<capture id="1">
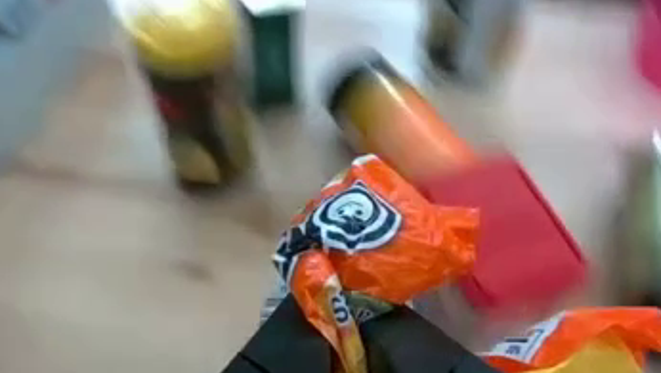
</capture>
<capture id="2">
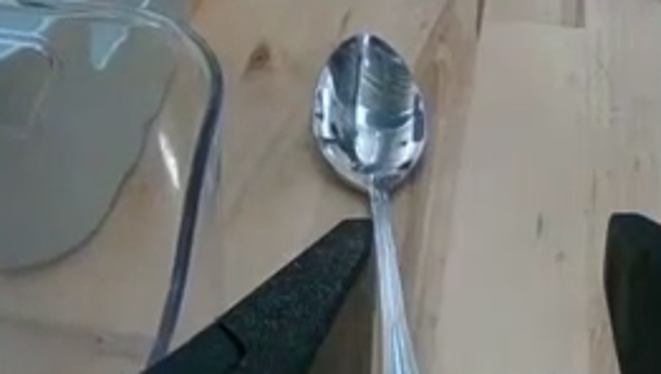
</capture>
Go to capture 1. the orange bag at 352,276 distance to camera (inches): 3.7
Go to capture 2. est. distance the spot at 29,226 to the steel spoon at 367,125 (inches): 4.2
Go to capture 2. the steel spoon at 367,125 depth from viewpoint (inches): 10.7
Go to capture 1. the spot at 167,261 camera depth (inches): 12.7
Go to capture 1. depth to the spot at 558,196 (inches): 13.6
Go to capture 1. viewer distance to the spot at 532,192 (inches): 9.8
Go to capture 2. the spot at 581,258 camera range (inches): 9.8
